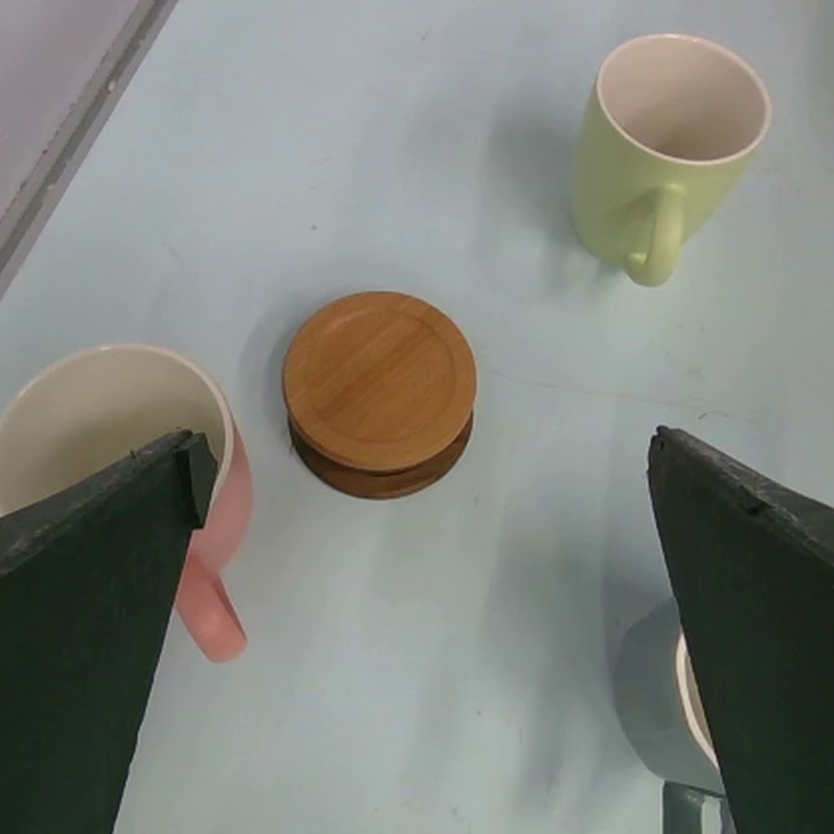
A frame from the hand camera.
Tallying items from right to left across the image, does the pink mug at pixel (108, 400) get tallied before the yellow-green mug at pixel (679, 106)? no
Turn the picture upside down. Is the pink mug at pixel (108, 400) now to the right or left of the yellow-green mug at pixel (679, 106)? right
After mirroring the image left-to-right, which would appear higher, the pink mug at pixel (108, 400) or the yellow-green mug at pixel (679, 106)? the yellow-green mug
